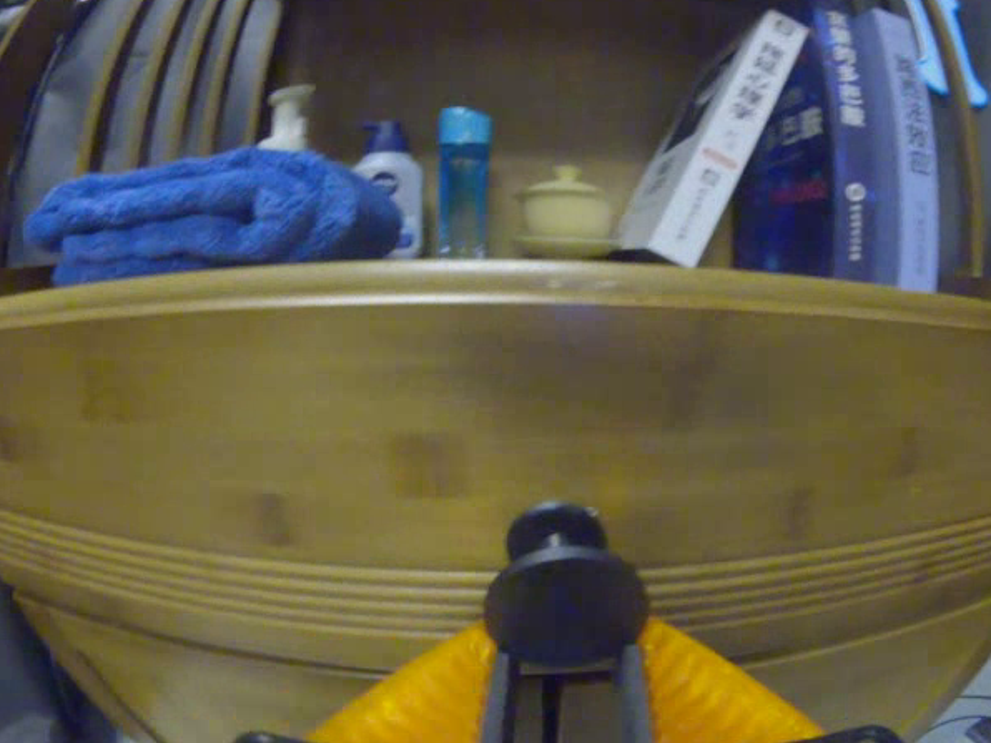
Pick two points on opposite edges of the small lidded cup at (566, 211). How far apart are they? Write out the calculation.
True size ≈ 6.6 cm
Edge pixels: (520, 209), (612, 213)
Size in pixels = √((612 - 520)² + (213 - 209)²) = 92 px
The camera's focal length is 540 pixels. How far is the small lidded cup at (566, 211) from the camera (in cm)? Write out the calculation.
Distance = focal length × true size / size in pixels = 540 × 6.6 / 92 = 38.7 cm
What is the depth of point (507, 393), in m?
0.13
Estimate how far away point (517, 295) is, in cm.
12.9
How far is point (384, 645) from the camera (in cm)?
14.8
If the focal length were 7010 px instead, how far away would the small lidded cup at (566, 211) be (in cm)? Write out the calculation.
Distance = focal length × true size / size in pixels = 7010 × 6.6 / 92 = 502.9 cm
